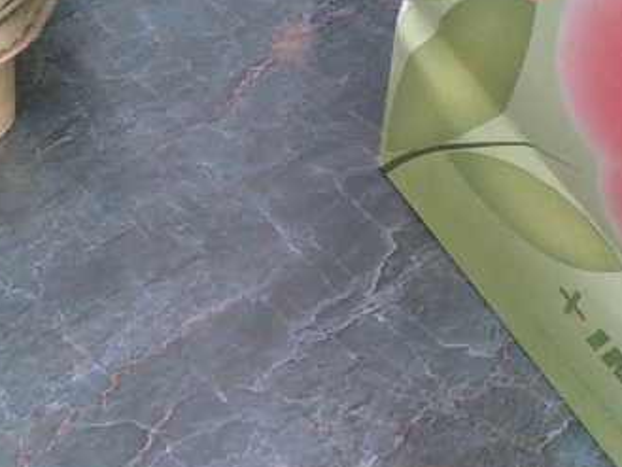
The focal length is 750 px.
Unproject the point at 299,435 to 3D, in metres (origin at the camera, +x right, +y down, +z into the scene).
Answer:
(-0.002, 0.045, 0.163)

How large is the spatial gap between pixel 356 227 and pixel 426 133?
0.034 meters

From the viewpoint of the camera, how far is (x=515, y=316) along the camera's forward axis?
17.1 centimetres

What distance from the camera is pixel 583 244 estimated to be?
0.450ft

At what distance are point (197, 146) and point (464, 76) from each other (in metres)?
0.084

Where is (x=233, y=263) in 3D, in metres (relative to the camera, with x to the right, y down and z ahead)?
(-0.019, 0.008, 0.187)

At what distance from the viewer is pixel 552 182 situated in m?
0.138

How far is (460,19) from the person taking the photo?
0.471 ft

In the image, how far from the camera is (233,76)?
0.222m

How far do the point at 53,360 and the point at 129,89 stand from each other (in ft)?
0.275

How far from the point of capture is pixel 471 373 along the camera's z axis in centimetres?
17.2

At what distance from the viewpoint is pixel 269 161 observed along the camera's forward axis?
0.673 feet

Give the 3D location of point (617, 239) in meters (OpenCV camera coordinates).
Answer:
(0.054, 0.001, 0.128)

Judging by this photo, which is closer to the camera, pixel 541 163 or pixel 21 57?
pixel 541 163

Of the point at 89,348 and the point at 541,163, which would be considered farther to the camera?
the point at 89,348

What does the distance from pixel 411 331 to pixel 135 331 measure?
6.6 cm

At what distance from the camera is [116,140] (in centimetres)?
20.8

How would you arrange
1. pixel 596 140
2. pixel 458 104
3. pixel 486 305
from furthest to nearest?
1. pixel 486 305
2. pixel 458 104
3. pixel 596 140

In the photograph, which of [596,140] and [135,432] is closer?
[596,140]

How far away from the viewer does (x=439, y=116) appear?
16.4cm

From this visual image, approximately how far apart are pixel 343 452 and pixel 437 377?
0.095 ft

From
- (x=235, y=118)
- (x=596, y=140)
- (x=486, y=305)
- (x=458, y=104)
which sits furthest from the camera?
(x=235, y=118)

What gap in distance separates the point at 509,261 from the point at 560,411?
0.125 feet
